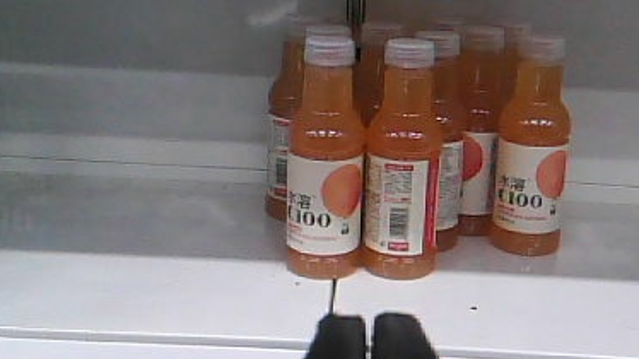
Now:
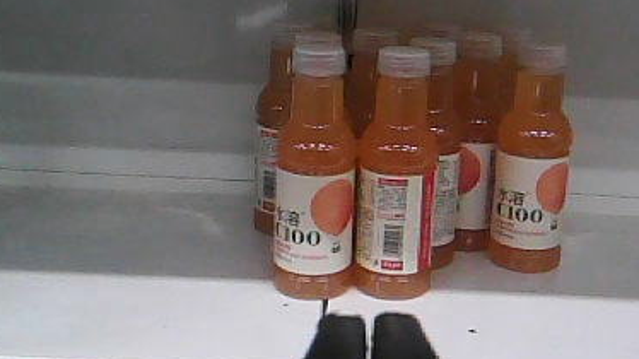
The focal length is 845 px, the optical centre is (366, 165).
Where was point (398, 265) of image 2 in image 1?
[404, 247]
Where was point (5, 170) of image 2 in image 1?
[28, 158]
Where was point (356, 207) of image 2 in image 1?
[364, 191]
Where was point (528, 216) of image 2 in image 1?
[528, 201]
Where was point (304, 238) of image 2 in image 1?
[315, 220]
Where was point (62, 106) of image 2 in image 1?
[82, 98]
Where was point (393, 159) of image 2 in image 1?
[399, 146]
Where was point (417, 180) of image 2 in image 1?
[422, 165]
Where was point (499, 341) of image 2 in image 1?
[500, 317]
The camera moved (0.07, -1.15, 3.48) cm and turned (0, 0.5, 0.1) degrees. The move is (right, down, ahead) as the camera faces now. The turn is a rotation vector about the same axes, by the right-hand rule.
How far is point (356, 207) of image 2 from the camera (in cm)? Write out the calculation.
In image 1: (364, 191)
Lens distortion: small
Corrected for the turn = (364, 191) rotated by (0, -0.5, -0.1) degrees = (357, 191)
Disparity in y = 191 − 207 = -16 px
Pixels from centre = 191 − 165 = 26 px
Depth = (focal length × move down − pixels from centre × move ahead) / disparity = (845 × (-1.15) − 26 × 3.48) / (-16) = (-971.75 − 90.48) / (-16) = -1062.23 / (-16) = 66.4 cm
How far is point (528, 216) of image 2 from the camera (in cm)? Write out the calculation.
In image 1: (528, 201)
Lens distortion: small
Corrected for the turn = (528, 201) rotated by (0, -0.5, -0.1) degrees = (520, 201)
Disparity in y = 201 − 216 = -15 px
Pixels from centre = 201 − 165 = 36 px
Depth = (focal length × move down − pixels from centre × move ahead) / disparity = (845 × (-1.15) − 36 × 3.48) / (-15) = (-971.75 − 125.28) / (-15) = -1097.03 / (-15) = 73.1 cm
